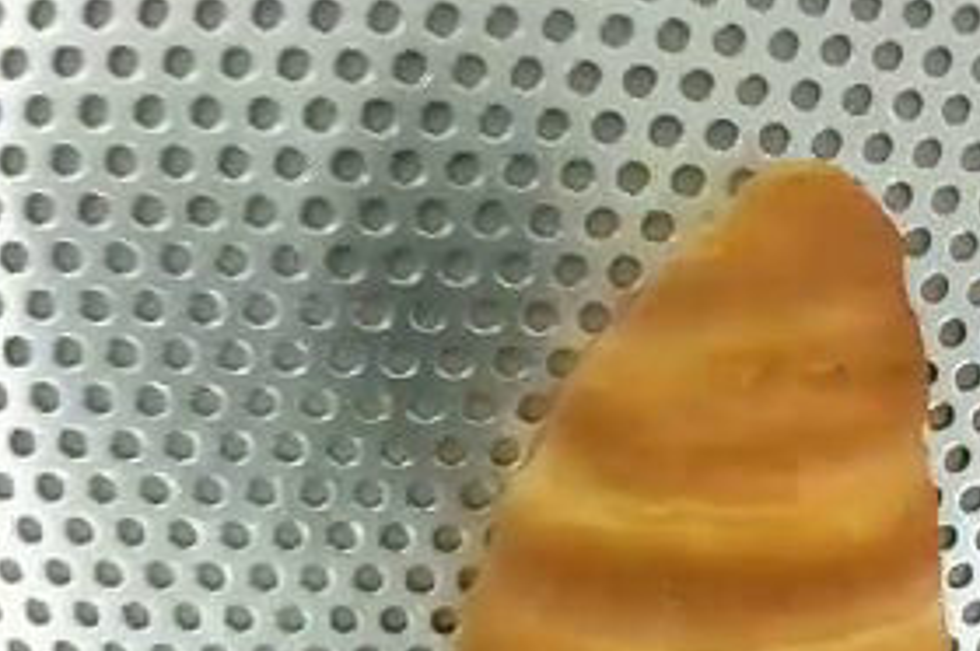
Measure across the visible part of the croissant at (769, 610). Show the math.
True size ≈ 6.5 cm
Edges: (461, 632), (939, 598)
Size in pixels = sqrt((939 - 461)^2 + (632 - 598)^2) = 479 px
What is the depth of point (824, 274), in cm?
16.0
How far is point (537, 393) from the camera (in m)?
0.189
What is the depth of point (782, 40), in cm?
18.1
